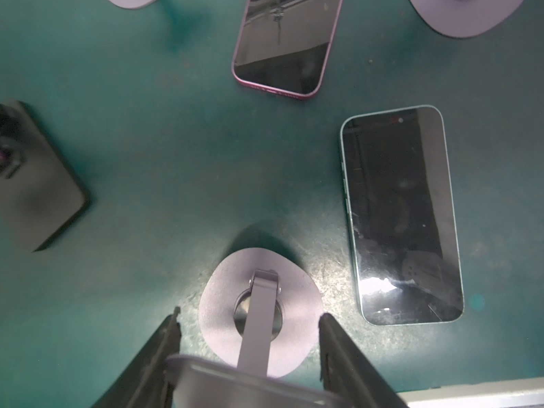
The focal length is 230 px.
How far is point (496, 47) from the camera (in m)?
0.173
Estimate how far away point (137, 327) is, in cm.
19.5
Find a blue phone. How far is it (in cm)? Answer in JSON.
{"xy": [402, 214], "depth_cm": 17.0}
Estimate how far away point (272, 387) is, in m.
0.063
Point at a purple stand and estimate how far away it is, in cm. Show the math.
Pixel: (260, 310)
Opposite edges: (246, 320), (273, 324)
Size in the image = √((273 - 246)² + (324 - 320)²) = 27 px
True size ≈ 1.5 cm
Depth = focal length · true size / size in the image = 230 · 1.5 / 27 = 12.8 cm
